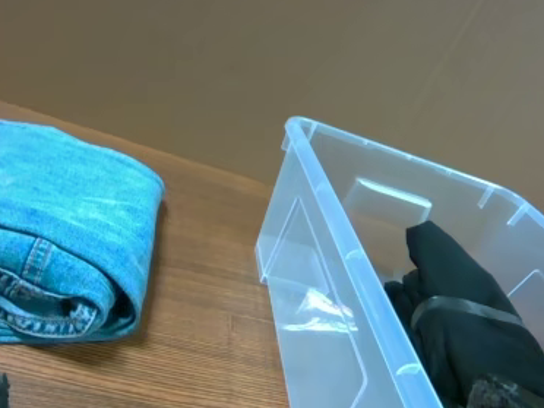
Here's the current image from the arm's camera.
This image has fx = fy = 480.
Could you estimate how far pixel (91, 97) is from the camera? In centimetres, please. 55.8 cm
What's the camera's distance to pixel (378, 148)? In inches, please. 18.5 in
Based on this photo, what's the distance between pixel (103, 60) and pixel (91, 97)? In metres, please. 0.046 m
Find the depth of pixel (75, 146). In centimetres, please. 43.2 cm
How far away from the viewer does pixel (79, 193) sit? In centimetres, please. 36.8 cm
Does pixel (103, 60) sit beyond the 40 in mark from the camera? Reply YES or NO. NO
